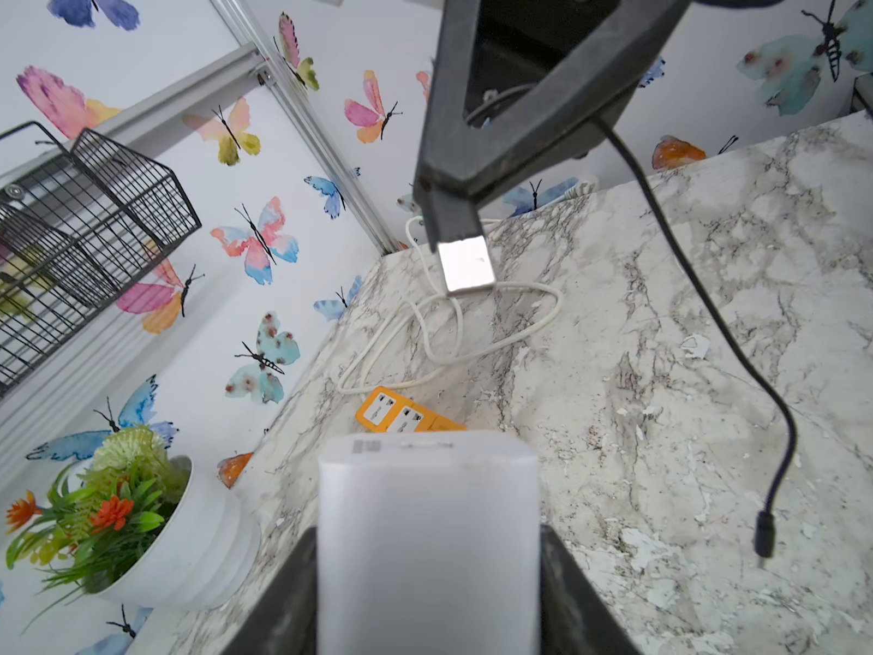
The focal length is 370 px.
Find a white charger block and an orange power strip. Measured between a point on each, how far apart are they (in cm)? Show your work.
White charger block: pixel (426, 533), depth ≈ 6.7 cm
Orange power strip: pixel (390, 412), depth ≈ 39.9 cm
Difference across the image ≈ 5.7 cm
Depth difference = 39.9 - 6.7 = 33.2 cm
Straight-line distance = sqrt(difference across the image^2 + depth difference^2) = sqrt(5.7^2 + 33.2^2) = 33.7 cm
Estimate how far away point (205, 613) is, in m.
0.386
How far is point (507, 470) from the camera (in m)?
0.068
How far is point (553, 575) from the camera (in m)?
0.070
